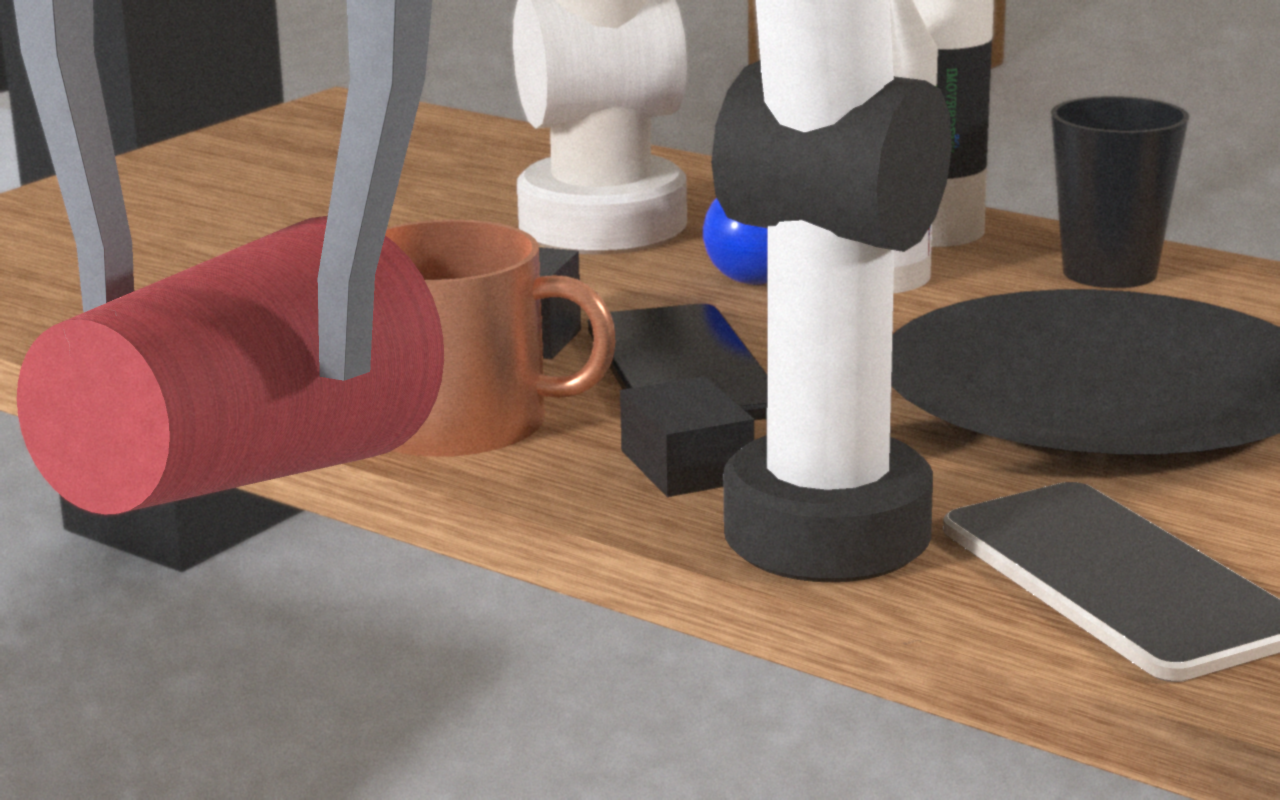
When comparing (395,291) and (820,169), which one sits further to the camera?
(820,169)

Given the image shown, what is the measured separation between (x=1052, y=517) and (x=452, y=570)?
5.560 ft

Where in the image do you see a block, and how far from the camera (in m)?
[682, 433], 1.007 m

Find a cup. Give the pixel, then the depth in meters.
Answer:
(224, 379), 0.582 meters

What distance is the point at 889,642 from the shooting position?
896 millimetres

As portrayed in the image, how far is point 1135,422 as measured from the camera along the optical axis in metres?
1.073

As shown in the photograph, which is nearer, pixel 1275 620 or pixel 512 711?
pixel 1275 620

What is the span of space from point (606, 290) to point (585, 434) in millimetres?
199

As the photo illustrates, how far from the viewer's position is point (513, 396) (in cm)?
106.5

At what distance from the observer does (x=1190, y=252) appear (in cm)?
130.7

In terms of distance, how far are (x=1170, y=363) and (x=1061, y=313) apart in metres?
0.071

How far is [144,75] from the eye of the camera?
241.4 centimetres

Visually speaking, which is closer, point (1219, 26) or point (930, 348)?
point (930, 348)

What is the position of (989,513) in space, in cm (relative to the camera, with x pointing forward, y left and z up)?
(97.6, -14.7, -4.8)

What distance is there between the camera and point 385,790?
2.189m

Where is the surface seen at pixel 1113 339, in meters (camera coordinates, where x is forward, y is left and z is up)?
(1.170, -0.239, 0.031)

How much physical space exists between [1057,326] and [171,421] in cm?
69.6

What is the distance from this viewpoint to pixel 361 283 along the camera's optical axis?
594 millimetres

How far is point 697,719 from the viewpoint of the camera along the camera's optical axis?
2.300 meters
